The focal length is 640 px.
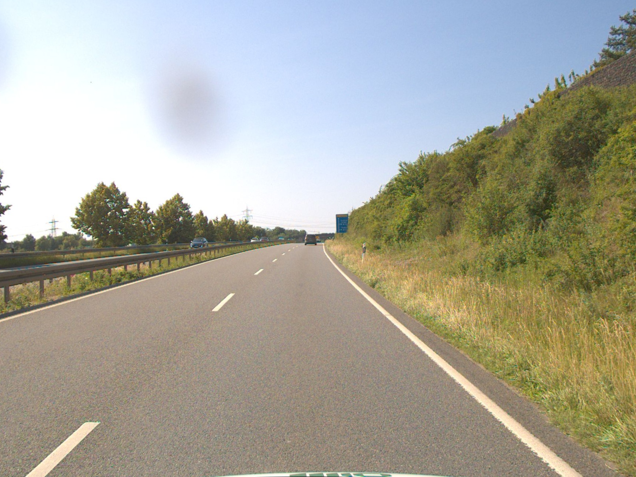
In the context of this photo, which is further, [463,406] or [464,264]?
[464,264]

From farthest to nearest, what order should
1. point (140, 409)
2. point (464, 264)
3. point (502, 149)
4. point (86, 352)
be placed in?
point (502, 149) → point (464, 264) → point (86, 352) → point (140, 409)

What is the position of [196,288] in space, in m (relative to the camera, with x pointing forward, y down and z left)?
(18.40, 1.38, 3.49)

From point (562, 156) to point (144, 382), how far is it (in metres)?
18.4

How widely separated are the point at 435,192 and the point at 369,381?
28.3 metres

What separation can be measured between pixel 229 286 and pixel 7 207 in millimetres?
27482

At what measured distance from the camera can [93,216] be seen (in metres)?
67.3

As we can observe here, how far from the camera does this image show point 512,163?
26428mm

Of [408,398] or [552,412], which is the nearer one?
[552,412]

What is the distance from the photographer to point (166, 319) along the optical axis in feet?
38.9

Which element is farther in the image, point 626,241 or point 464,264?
point 464,264

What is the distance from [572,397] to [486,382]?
4.02 ft

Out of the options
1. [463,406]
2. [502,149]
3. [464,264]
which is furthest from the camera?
[502,149]

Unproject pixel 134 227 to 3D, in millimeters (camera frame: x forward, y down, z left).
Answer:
(68984, -1181, 19762)

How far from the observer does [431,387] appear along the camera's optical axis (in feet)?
21.8

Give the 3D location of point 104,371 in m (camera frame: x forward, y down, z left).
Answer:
(7.32, 1.45, 2.45)

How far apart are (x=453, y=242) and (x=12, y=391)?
2281cm

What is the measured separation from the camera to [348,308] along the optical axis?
1398cm

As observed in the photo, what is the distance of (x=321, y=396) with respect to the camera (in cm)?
629

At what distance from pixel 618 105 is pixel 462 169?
13909 mm

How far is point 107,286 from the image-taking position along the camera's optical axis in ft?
65.3

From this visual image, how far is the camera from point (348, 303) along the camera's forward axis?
14898 mm

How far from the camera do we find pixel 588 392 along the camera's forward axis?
5544 mm
